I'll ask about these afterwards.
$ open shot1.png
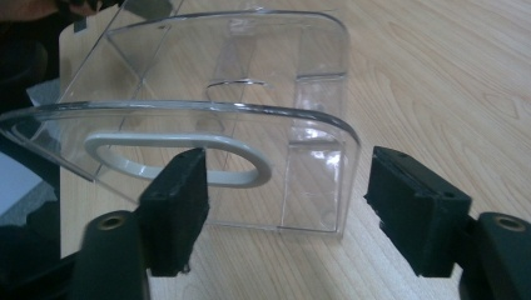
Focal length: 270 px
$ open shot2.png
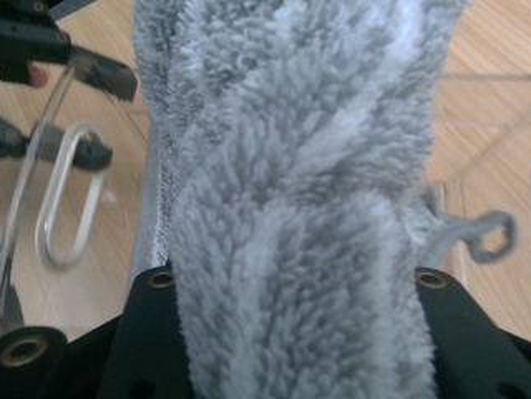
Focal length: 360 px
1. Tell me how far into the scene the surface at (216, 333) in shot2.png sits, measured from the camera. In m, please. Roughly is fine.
0.06 meters
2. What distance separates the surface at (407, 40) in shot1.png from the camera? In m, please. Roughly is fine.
0.28 meters
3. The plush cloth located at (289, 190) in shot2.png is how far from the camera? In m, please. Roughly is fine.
0.06 meters
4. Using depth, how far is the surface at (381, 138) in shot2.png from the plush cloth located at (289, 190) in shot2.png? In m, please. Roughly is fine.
0.02 meters
